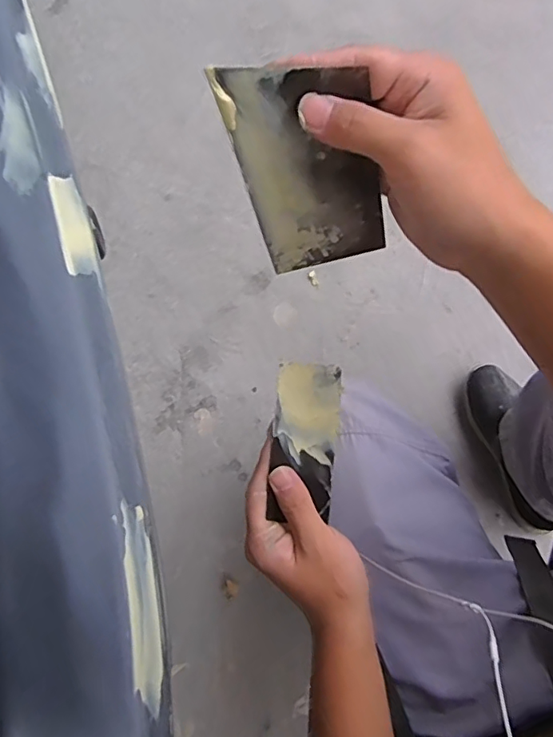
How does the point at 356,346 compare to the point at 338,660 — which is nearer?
the point at 338,660

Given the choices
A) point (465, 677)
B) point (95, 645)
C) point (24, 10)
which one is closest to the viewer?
point (95, 645)

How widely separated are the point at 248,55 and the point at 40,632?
1021 millimetres

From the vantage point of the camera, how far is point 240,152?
0.974 ft

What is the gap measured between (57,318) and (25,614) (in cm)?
15.3

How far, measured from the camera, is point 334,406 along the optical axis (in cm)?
41.1

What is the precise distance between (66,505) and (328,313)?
0.659 meters

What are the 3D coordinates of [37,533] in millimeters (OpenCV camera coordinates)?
(-120, 84, 272)

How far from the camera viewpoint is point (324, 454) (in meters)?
0.403

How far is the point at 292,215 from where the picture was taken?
0.335 metres

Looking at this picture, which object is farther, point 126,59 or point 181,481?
point 126,59

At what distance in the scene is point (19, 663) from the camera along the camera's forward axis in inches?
9.88

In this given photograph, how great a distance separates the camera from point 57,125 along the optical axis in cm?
34.9

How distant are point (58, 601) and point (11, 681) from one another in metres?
0.038

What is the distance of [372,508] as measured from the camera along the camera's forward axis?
51.7 centimetres

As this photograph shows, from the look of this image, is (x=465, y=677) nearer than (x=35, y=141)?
No

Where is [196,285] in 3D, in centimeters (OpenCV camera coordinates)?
(-13.0, -13.3, 90.1)

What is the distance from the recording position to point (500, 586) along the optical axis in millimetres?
485

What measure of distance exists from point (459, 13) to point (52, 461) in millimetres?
1060

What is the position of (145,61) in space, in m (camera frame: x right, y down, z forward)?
(-0.230, -0.541, 1.014)

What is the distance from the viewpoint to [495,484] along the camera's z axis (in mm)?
810

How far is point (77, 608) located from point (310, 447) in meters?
0.188

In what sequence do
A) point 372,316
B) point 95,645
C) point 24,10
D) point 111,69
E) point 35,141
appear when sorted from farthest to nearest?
point 111,69 → point 372,316 → point 24,10 → point 35,141 → point 95,645
